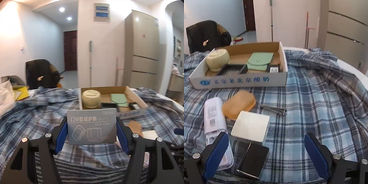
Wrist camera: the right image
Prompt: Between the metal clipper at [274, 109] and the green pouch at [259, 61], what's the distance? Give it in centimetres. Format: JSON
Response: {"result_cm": 17.6}

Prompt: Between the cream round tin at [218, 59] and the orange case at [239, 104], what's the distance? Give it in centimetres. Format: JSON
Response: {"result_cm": 17.2}

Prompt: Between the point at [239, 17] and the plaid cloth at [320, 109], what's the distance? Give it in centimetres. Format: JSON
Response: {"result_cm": 429.0}

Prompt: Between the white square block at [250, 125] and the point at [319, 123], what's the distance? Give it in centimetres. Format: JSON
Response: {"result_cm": 11.6}

